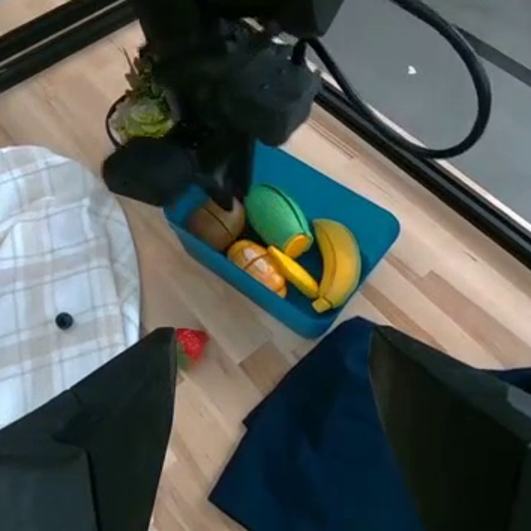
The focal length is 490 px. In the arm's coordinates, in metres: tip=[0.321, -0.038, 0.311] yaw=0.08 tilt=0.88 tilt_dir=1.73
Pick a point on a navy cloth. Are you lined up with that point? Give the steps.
Navy cloth: at (308, 480)
Going straight down, the gripper lands at: (282, 487)
Offset right in the picture ≈ 0.020 m
Offset up in the picture ≈ 0.004 m
Picture right, in the arm's axes = (cos(yaw), sin(yaw)) = (cos(0.08), sin(0.08)) = (0.997, 0.080)
Picture up, in the arm's axes = (-sin(yaw), cos(yaw)) = (-0.080, 0.997)
Move = offset right * picture right + offset up * picture up = 0.020 * (0.997, 0.080) + 0.004 * (-0.080, 0.997) = (0.020, 0.006) m
New position = tip + move = (0.321, -0.038) + (0.020, 0.006) = (0.341, -0.032) m
Distance to move = sqrt(0.020^2 + 0.006^2) = 0.021 m
Lined up (within 0.02 m)? 0.021 >= 0.02, so no
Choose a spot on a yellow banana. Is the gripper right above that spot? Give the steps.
Yellow banana: at (335, 237)
Going straight down, the gripper lands at: (282, 487)
Offset right in the picture ≈ 0.058 m
Offset up in the picture ≈ 0.212 m
Picture right, in the arm's axes = (cos(yaw), sin(yaw)) = (cos(0.08), sin(0.08)) = (0.997, 0.080)
Picture up, in the arm's axes = (-sin(yaw), cos(yaw)) = (-0.080, 0.997)
Move = offset right * picture right + offset up * picture up = 0.058 * (0.997, 0.080) + 0.212 * (-0.080, 0.997) = (0.041, 0.216) m
New position = tip + move = (0.321, -0.038) + (0.041, 0.216) = (0.362, 0.178) m
Distance to move = sqrt(0.041^2 + 0.216^2) = 0.220 m
Lined up (within 0.02 m)? 0.220 >= 0.02, so no
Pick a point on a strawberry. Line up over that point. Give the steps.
Strawberry: at (191, 338)
Going straight down, the gripper lands at: (282, 487)
Offset right in the picture ≈ -0.074 m
Offset up in the picture ≈ 0.116 m
Picture right, in the arm's axes = (cos(yaw), sin(yaw)) = (cos(0.08), sin(0.08)) = (0.997, 0.080)
Picture up, in the arm's axes = (-sin(yaw), cos(yaw)) = (-0.080, 0.997)
Move = offset right * picture right + offset up * picture up = -0.074 * (0.997, 0.080) + 0.116 * (-0.080, 0.997) = (-0.083, 0.110) m
New position = tip + move = (0.321, -0.038) + (-0.083, 0.110) = (0.238, 0.072) m
Distance to move = sqrt((-0.083)^2 + 0.110^2) = 0.138 m
Lined up before the move (within 0.02 m)? 0.138 >= 0.02, so no
